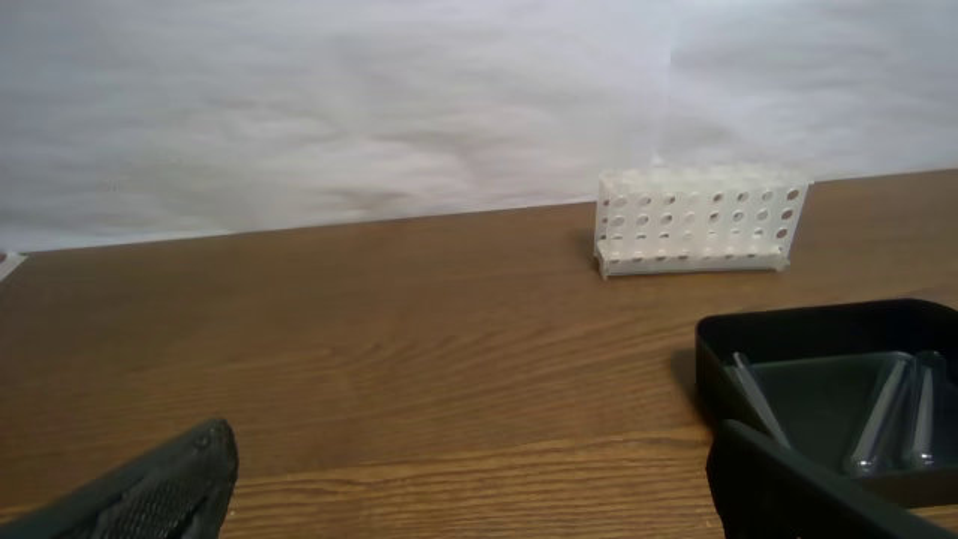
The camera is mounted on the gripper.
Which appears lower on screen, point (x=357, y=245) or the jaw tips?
The jaw tips.

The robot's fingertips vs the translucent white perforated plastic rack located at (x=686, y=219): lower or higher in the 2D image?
Lower.

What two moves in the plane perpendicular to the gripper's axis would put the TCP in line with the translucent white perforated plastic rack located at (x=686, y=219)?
Right 184 millimeters, then down 89 millimeters.

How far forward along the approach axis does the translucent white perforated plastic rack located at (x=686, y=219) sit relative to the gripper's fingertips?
Around 377 millimeters.

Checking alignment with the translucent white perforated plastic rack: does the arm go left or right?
Right.

